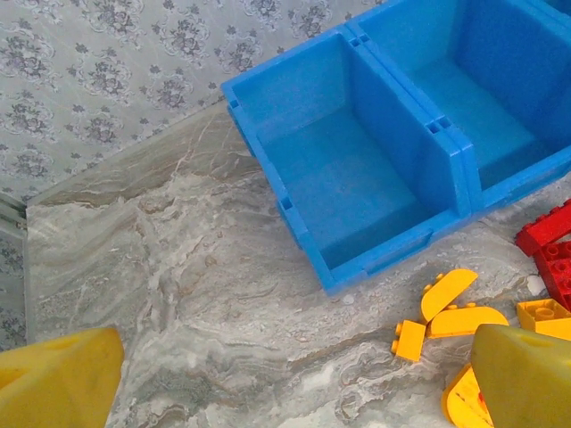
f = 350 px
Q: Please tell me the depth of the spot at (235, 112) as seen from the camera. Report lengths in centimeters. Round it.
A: Somewhere near 36 cm.
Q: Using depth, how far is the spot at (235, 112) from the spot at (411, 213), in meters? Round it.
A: Roughly 0.22 m in a straight line.
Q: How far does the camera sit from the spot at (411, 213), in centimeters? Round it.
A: I'd estimate 39 cm.
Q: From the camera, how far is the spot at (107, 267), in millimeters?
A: Around 443 mm.
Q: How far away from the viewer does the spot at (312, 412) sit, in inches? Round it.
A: Roughly 13 in.
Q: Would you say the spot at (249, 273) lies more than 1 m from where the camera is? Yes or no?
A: No
